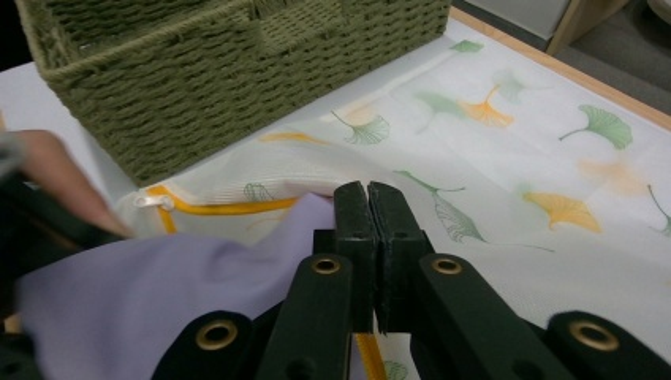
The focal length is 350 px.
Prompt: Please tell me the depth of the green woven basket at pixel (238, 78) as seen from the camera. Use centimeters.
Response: 28.7 cm or so.

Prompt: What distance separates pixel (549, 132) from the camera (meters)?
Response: Pixel (549, 132) sits about 0.316 m away.

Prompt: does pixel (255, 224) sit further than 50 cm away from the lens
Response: No.

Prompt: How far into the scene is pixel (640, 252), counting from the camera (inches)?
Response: I'd say 9.7 in.

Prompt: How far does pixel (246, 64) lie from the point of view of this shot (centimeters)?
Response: Estimated at 28.3 cm.

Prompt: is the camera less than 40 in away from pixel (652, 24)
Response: No.

